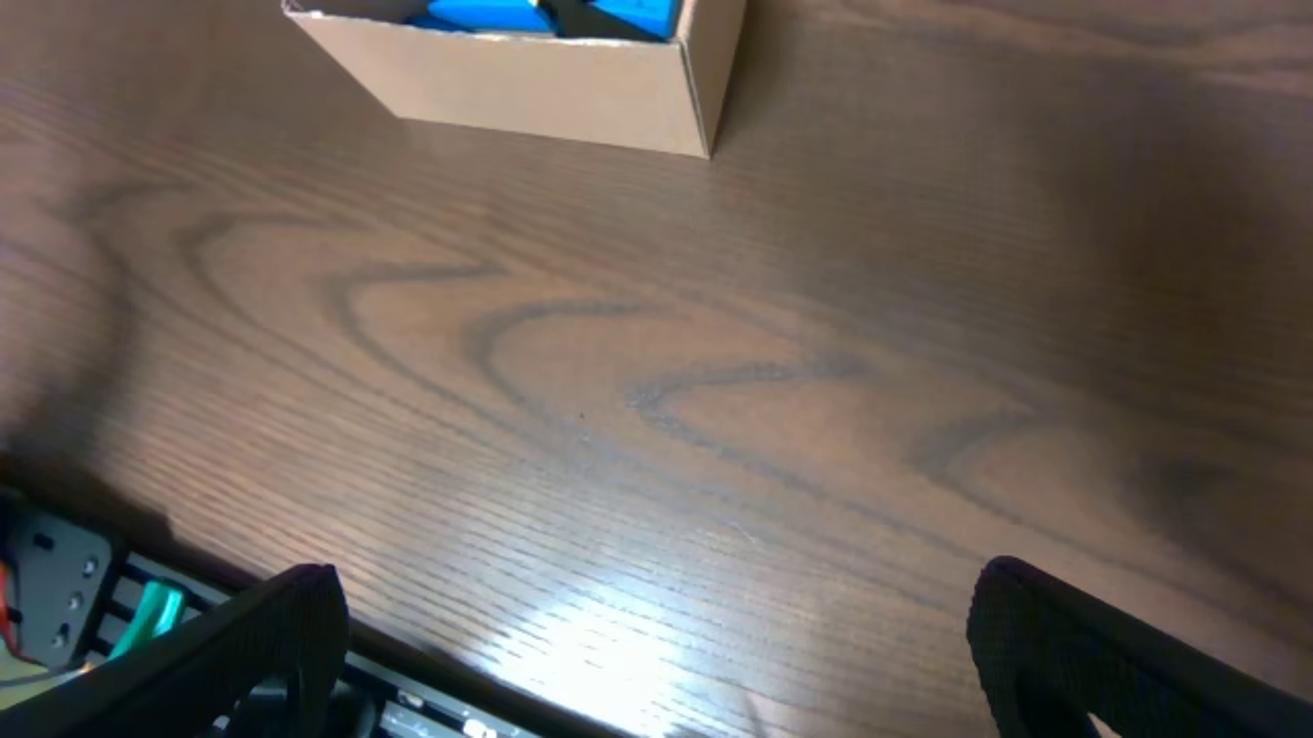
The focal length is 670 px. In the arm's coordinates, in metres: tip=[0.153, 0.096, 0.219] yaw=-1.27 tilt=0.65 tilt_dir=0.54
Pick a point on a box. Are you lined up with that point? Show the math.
Box: pixel (622, 93)
Spot straight below the gripper: (739, 533)
Gap right in the image ≈ -0.044 m
Gap up in the image ≈ 0.195 m
Image right, in the arm's axes = (cos(yaw), sin(yaw)) = (cos(-1.27), sin(-1.27)) = (0.296, -0.955)
Image up, in the arm's axes = (-sin(yaw), cos(yaw)) = (0.955, 0.296)
Move = gap right × image right + gap up × image up = -0.044 × (0.296, -0.955) + 0.195 × (0.955, 0.296) = (0.173, 0.100) m
New position = tip + move = (0.153, 0.096) + (0.173, 0.100) = (0.326, 0.196) m
Distance to move = √(0.173² + 0.100²) = 0.200 m
Lined up (within 0.02 m)? 0.200 ≥ 0.02, so no
